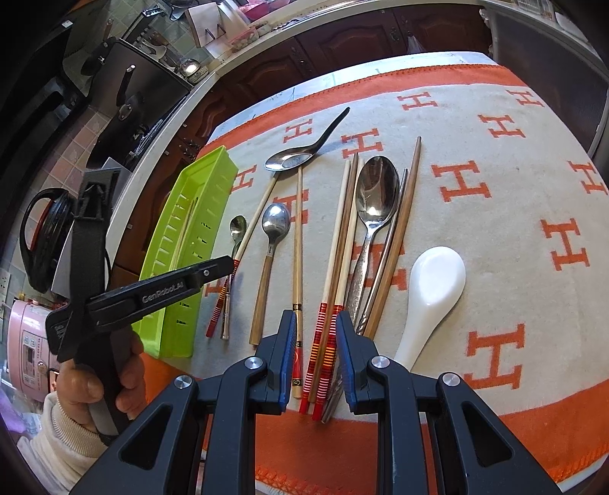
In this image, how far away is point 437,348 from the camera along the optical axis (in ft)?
0.444

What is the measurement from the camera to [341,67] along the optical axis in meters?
0.661

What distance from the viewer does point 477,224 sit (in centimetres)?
15.2

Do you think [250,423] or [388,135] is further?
[388,135]

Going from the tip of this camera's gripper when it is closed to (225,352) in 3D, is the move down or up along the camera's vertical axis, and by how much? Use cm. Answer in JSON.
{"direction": "down", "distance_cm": 5.5}

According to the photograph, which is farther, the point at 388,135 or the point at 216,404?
the point at 388,135

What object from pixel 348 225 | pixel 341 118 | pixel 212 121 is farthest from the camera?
pixel 212 121

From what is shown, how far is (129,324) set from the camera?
10.3 centimetres

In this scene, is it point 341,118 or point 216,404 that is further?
point 341,118

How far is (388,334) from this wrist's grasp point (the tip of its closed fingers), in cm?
5.9

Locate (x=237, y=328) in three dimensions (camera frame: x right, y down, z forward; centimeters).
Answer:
(-7.7, 6.6, 21.6)

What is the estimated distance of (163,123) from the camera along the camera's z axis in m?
0.538

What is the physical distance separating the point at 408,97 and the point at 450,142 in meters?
0.113

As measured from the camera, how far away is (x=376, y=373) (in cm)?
7.3

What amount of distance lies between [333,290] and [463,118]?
0.246 meters

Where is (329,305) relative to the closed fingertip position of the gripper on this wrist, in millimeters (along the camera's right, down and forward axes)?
(10, -3, 49)

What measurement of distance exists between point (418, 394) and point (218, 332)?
21.3 cm

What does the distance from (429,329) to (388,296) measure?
0.042 meters

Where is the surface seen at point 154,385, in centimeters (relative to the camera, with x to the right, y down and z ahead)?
(-23.5, 18.1, 24.5)

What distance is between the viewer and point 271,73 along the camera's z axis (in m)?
0.688

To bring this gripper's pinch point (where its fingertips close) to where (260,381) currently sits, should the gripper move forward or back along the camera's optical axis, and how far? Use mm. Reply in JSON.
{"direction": "back", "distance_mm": 57}

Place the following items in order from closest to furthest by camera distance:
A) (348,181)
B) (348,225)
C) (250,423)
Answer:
(250,423) → (348,225) → (348,181)

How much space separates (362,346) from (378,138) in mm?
230

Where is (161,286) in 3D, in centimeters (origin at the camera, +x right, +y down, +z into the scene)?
(-9.7, 1.5, 12.3)

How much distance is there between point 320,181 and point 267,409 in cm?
22.5

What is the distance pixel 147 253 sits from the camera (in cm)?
28.6

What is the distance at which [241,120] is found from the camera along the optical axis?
1.455ft
